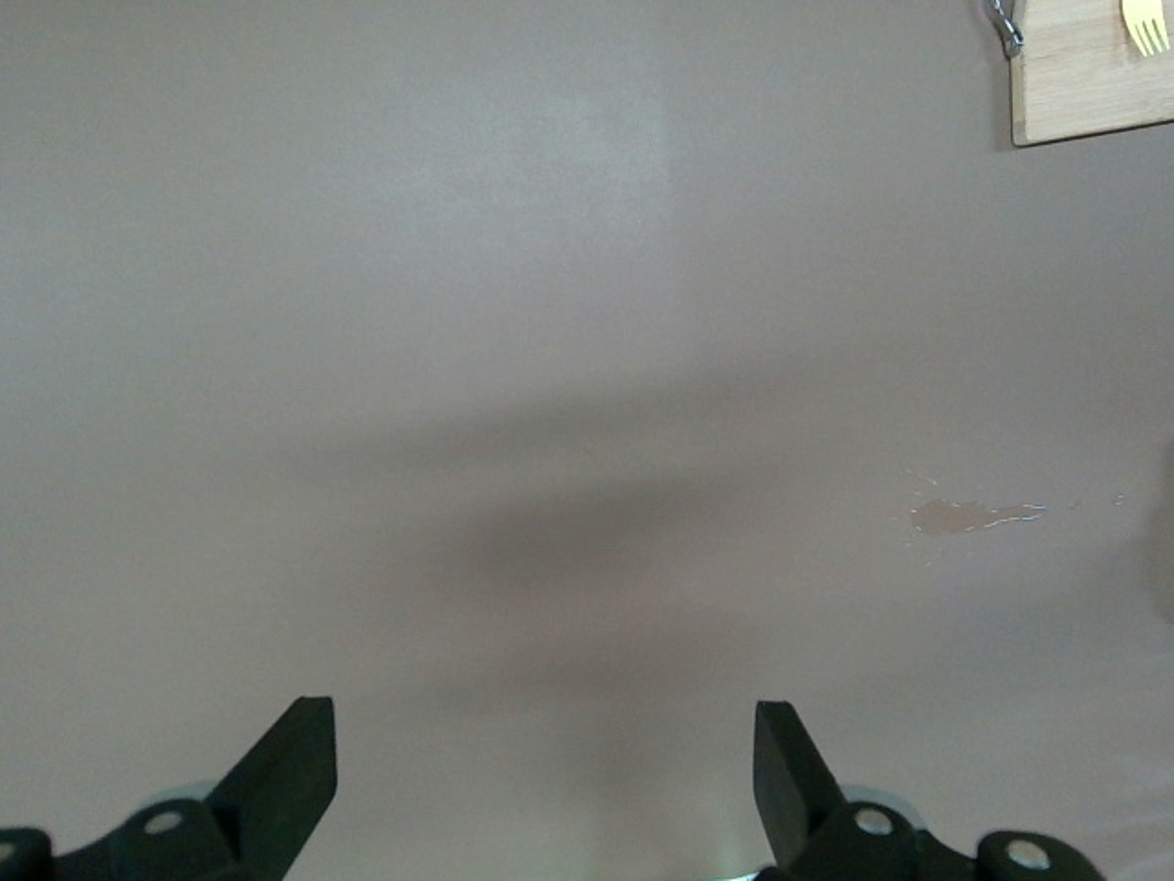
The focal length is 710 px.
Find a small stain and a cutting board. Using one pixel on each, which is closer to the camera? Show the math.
Small stain: at (971, 516), depth ≈ 58.6 cm
Cutting board: at (1096, 76), depth ≈ 49.5 cm
Comparison: 49.5 < 58.6
Closer: cutting board
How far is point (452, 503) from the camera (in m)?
0.558
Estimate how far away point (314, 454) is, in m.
0.542
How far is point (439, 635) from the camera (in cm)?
58.6
